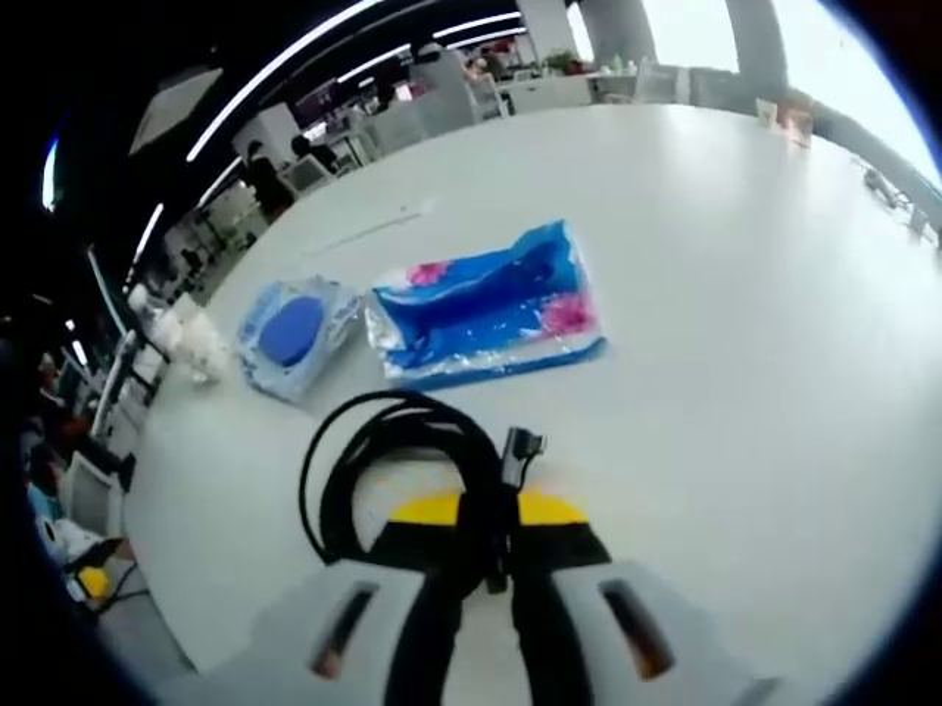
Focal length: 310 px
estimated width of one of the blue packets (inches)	5.3
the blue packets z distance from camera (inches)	7.2
